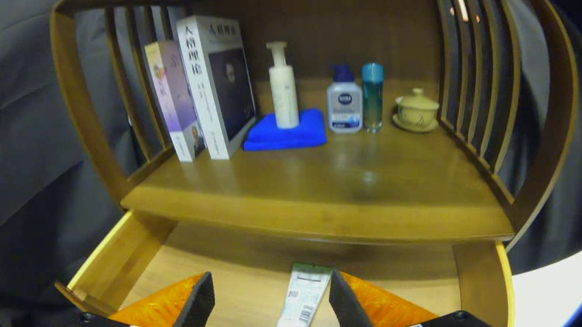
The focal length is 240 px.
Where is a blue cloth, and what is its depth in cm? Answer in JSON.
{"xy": [268, 137], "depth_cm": 39.1}
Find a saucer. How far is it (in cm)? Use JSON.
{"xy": [432, 126], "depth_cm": 35.7}
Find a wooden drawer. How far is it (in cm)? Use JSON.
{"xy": [449, 277], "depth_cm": 24.2}
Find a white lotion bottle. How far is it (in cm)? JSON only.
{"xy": [281, 70], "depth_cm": 36.9}
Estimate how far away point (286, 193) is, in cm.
29.0
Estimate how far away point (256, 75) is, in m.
0.468
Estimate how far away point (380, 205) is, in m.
0.246
